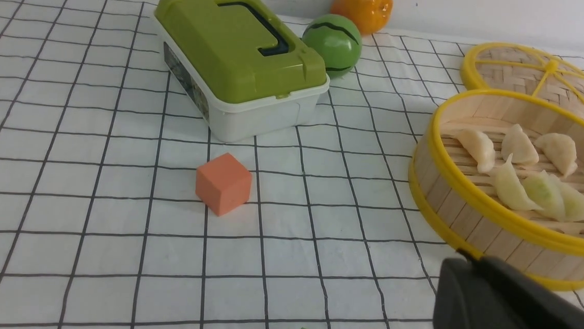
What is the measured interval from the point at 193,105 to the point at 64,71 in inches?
5.87

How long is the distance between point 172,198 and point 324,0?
1.446 feet

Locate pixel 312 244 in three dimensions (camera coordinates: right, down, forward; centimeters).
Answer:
(1.8, 7.2, 41.5)

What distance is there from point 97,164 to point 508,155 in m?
0.43

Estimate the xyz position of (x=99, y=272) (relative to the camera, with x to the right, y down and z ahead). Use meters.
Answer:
(-0.148, 0.083, 0.357)

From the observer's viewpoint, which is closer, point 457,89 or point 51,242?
point 51,242

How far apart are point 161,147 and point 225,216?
107 mm

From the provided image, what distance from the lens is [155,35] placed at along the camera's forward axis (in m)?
0.62

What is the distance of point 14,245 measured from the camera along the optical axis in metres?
0.36

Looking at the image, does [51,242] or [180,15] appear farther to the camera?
[180,15]

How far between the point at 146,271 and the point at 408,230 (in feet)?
0.80

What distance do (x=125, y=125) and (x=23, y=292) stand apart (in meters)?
0.20

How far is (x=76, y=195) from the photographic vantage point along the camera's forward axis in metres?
0.41

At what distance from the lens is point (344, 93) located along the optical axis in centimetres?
60.2

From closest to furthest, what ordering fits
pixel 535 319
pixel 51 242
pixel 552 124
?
pixel 535 319 < pixel 51 242 < pixel 552 124

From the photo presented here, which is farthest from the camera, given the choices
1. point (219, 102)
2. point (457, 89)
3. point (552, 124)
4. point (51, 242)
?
point (457, 89)

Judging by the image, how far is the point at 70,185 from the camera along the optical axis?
41.2cm

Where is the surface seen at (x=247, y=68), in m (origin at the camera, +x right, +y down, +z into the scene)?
(-0.042, -0.089, 0.434)

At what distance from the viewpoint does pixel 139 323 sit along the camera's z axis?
334 mm

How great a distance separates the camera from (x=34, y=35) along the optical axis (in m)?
0.56

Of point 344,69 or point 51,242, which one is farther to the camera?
point 344,69

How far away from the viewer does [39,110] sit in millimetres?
474

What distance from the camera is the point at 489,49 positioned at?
2.312 feet
